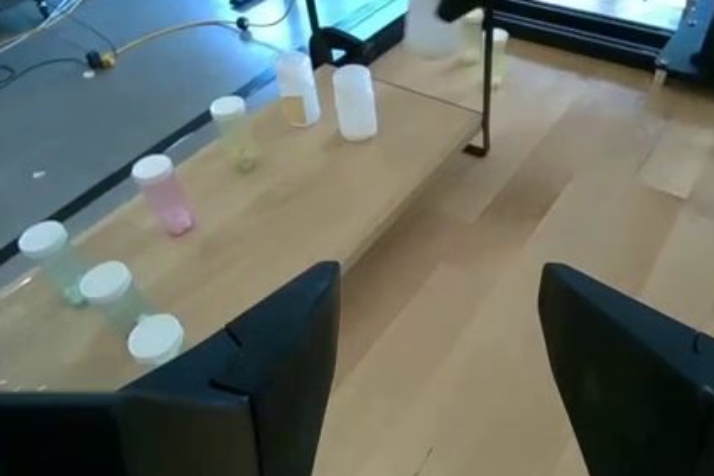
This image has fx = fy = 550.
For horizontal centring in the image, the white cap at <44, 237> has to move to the right.
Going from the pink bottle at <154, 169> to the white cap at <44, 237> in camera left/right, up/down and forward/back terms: 5.2 cm left, 4.5 cm down and 4.1 cm back.
